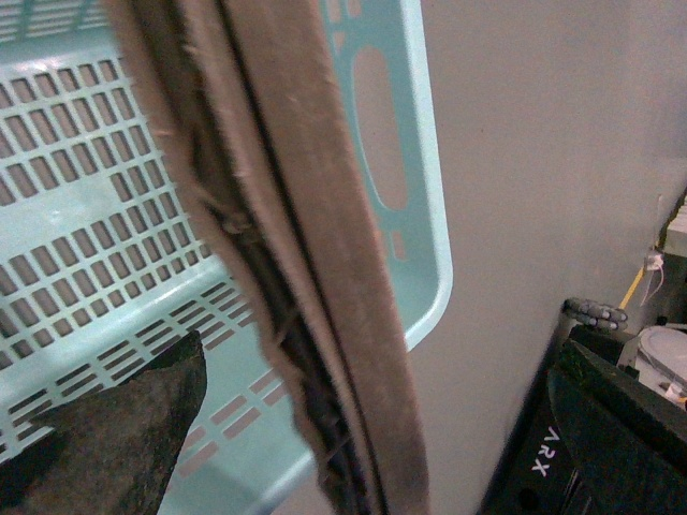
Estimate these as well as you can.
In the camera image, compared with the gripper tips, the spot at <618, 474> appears lower.
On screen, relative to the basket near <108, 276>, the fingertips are lower.
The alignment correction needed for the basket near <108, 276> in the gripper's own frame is 17.8 cm left and 9.4 cm down.
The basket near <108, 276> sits 27.4 cm from the gripper's fingertips.
